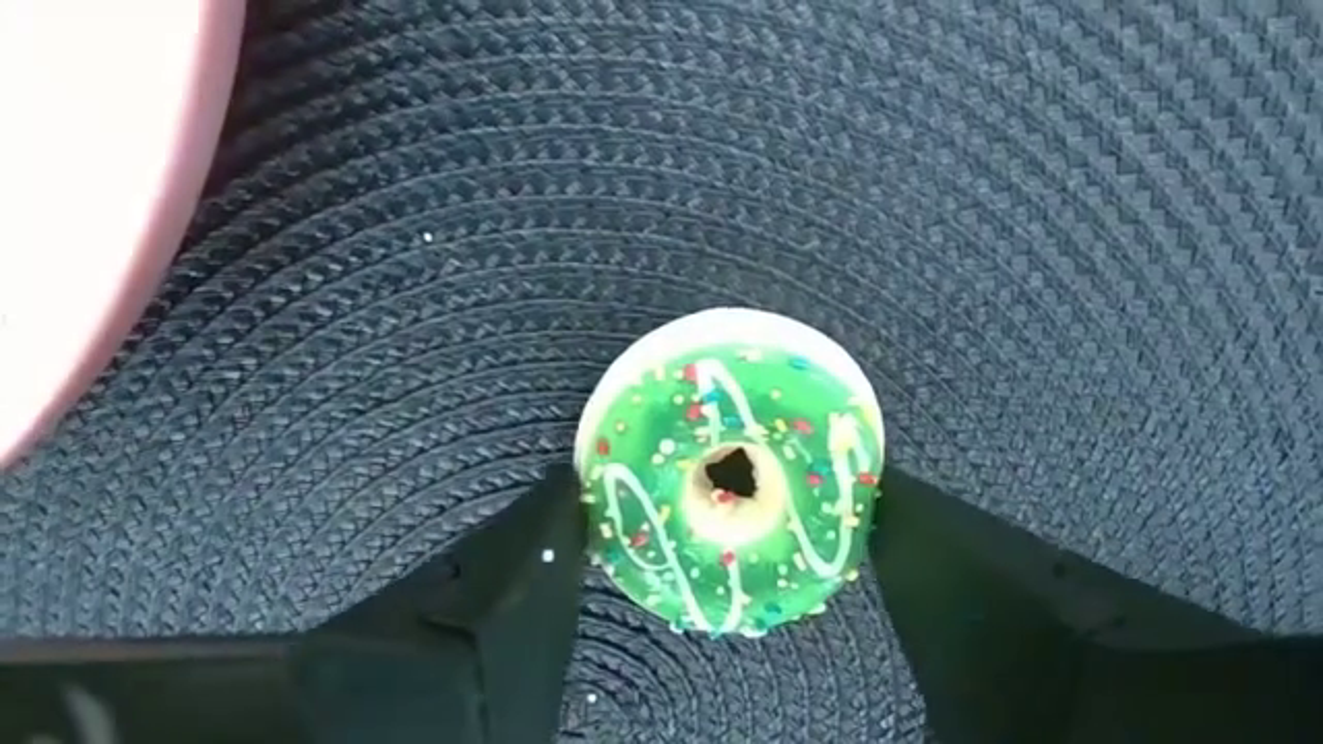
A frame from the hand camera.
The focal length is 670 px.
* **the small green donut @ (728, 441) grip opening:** 0.044 m
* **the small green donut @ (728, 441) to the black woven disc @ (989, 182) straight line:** 0.059 m
